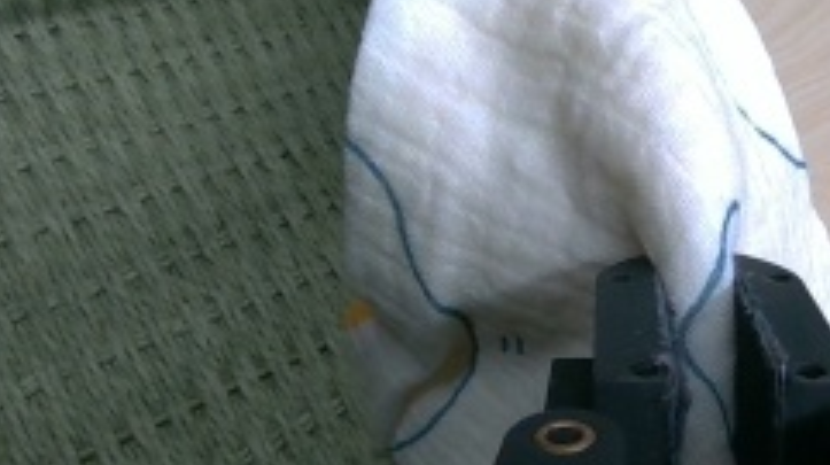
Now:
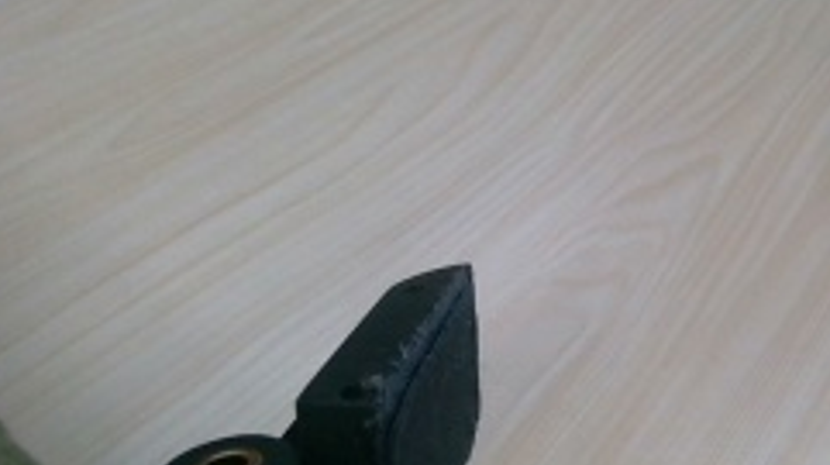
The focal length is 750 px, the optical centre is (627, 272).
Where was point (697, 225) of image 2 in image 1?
out of view
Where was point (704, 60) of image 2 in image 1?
out of view
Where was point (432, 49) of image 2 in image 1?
out of view
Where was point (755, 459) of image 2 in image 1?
out of view
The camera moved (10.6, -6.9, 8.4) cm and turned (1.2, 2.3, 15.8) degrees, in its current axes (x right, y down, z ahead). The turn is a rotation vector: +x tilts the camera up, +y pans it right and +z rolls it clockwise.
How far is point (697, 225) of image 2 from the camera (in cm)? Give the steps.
In image 1: out of view, so can't triangulate
Depth by eye ≈ 35.8 cm
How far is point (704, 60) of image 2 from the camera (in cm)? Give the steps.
In image 1: out of view, so can't triangulate
Depth by eye ≈ 43.2 cm
